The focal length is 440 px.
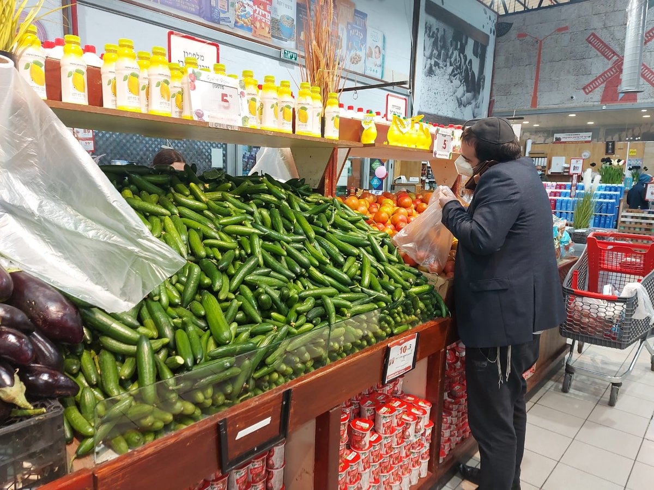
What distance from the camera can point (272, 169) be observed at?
3.46 meters

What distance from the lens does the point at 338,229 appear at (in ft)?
7.61

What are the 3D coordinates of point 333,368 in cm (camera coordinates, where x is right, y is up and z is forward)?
(2, -44, 156)

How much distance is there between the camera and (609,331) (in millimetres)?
2955

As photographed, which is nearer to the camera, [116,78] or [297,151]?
[116,78]

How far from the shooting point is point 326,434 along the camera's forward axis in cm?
161

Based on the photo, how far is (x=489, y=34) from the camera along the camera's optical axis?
10.4 metres

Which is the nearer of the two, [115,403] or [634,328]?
[115,403]

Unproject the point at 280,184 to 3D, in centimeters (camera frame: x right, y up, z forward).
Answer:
(-25, 33, 242)

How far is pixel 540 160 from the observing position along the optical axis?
10711 mm

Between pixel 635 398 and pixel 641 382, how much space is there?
388 millimetres

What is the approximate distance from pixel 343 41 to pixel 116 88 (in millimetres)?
5552

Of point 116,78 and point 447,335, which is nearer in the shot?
point 116,78

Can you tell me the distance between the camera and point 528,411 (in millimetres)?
3195

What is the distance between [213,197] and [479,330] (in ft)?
4.46

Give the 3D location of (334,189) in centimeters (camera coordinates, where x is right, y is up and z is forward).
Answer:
(5, 36, 280)

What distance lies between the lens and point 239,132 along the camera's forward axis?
1844 millimetres

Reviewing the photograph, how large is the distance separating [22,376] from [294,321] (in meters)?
0.83

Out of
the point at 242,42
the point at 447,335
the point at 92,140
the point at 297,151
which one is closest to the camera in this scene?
the point at 447,335

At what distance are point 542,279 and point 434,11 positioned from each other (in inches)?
309

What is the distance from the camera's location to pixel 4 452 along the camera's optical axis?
85cm

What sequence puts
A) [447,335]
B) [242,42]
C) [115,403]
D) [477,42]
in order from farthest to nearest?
[477,42], [242,42], [447,335], [115,403]

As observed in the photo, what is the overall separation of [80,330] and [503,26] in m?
12.0
